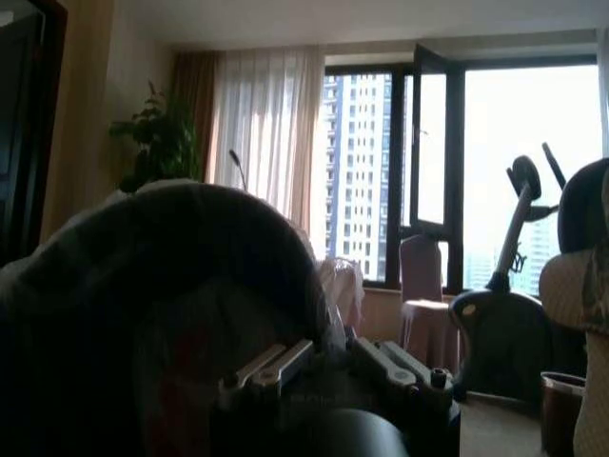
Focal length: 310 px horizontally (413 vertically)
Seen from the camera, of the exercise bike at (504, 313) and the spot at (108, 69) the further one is the spot at (108, 69).
